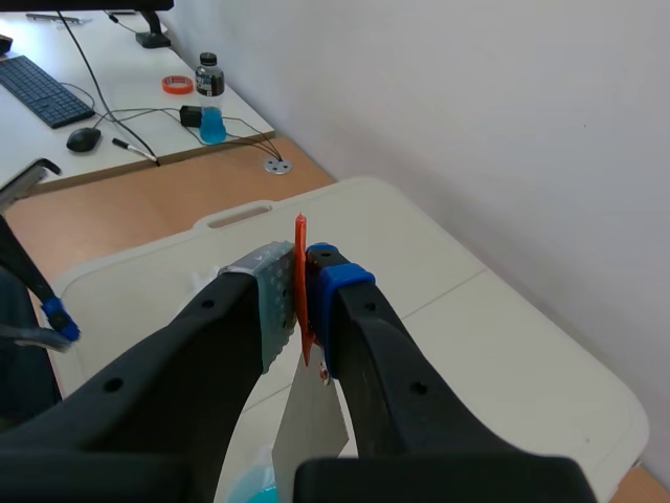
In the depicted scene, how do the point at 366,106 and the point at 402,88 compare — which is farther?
the point at 366,106

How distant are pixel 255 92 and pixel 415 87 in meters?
0.646

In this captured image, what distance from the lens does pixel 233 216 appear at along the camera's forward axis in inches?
24.63

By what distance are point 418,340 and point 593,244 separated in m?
0.328

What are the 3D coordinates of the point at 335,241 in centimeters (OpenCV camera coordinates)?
(-0.8, -1.2, 61.5)

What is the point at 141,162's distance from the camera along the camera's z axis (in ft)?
3.314

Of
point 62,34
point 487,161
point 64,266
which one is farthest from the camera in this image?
point 62,34

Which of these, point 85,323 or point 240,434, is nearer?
point 240,434

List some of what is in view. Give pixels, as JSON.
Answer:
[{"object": "orange handle", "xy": [299, 236]}]

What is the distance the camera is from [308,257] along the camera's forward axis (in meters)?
0.121

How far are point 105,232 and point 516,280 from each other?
32.48 inches

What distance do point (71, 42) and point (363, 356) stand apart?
176.6 cm

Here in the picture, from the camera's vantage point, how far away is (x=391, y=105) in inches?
33.13

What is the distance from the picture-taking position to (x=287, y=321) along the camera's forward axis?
0.123 meters

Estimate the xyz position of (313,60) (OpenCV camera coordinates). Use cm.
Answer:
(-6.6, -45.7, 98.4)

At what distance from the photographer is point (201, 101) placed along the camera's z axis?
3.482 feet

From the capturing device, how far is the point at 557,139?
0.606m

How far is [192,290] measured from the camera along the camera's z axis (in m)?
0.513
